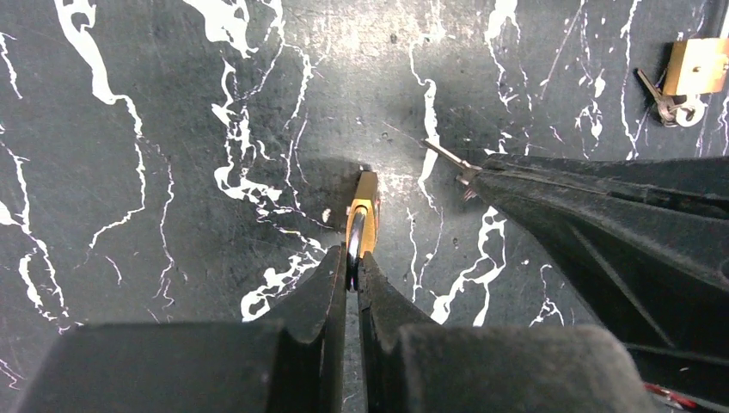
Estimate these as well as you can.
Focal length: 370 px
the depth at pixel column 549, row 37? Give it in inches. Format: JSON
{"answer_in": 6.9}

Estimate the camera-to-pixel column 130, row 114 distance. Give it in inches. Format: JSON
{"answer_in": 6.2}

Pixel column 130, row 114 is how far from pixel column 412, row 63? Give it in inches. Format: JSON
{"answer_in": 5.0}

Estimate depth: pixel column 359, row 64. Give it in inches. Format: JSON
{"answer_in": 6.6}

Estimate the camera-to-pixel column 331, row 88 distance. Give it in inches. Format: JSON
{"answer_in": 6.6}

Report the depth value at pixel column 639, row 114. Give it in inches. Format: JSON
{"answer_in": 7.8}

